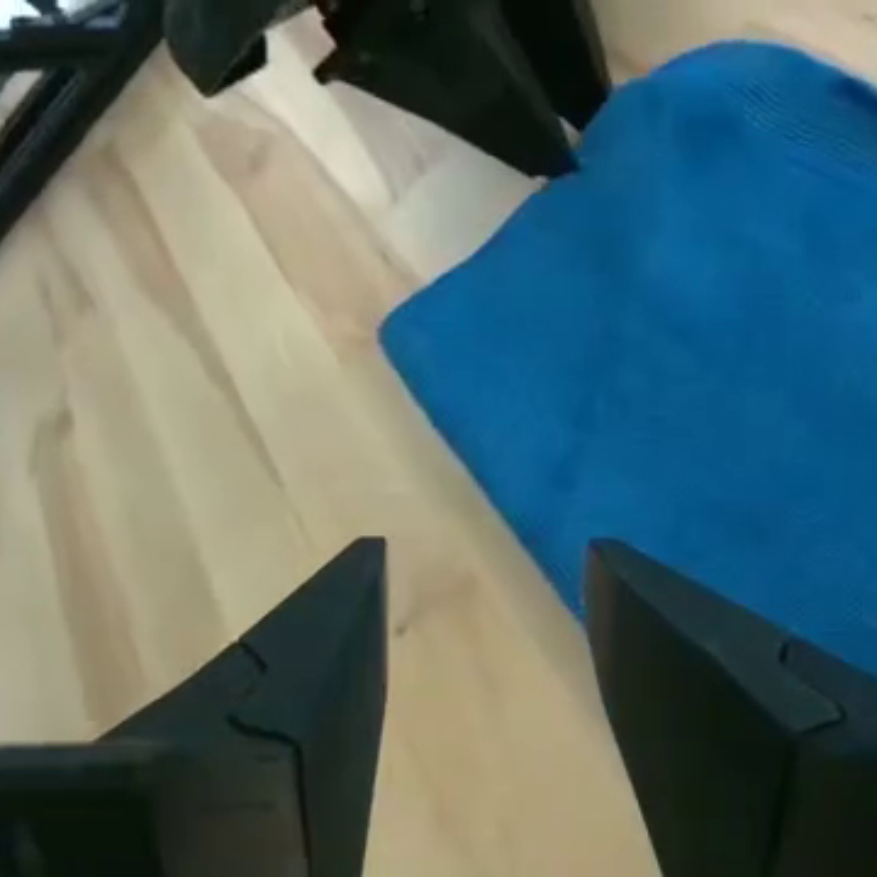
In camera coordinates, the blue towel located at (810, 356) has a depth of 201 millimeters.
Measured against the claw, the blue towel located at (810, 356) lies right.
